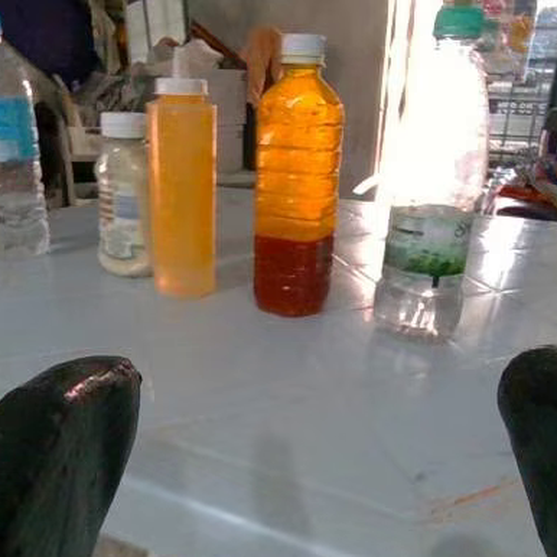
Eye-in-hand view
Give the bottle's coordinates in the camera frame, in inches, with axes x right, y up, z backward. (0.8, 6.1, -15.9)
